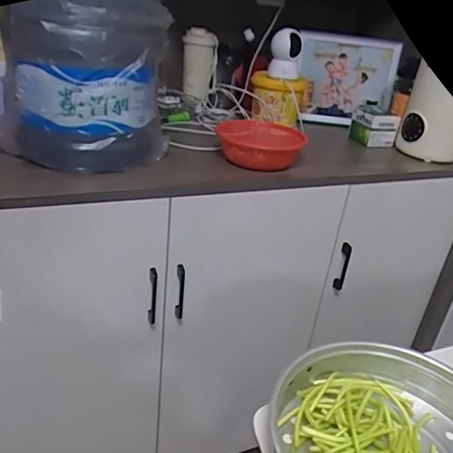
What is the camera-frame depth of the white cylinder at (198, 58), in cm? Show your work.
Edge pixels: (200, 27), (200, 99)
Real size across the view ≈ 19.6 cm
Size in pixels = 99 - 27 = 72 px
Focal length ≈ 440 px
Depth = focal length · real size / size in pixels = 440 · 19.6 / 72 = 119.8 cm
